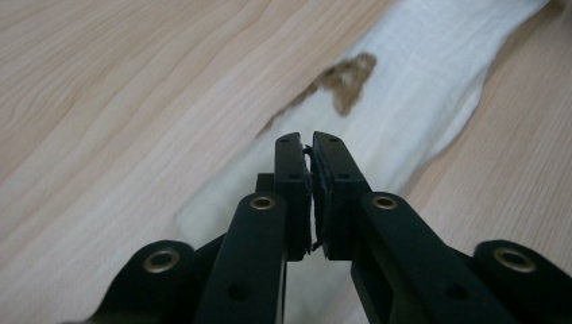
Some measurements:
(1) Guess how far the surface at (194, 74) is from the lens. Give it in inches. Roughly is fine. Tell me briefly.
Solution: I'd say 7 in.
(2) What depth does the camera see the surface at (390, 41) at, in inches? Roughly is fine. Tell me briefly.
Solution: 7 in from the camera.
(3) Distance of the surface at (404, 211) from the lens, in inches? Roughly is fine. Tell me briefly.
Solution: That's 3 in.
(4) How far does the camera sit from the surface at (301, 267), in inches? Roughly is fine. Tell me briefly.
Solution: It's about 5 in away.
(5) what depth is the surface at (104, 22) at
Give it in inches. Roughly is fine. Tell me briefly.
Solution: It's 7 in away.
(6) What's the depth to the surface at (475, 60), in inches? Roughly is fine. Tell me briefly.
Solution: Estimated at 7 in.
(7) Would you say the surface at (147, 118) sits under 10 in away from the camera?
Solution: Yes
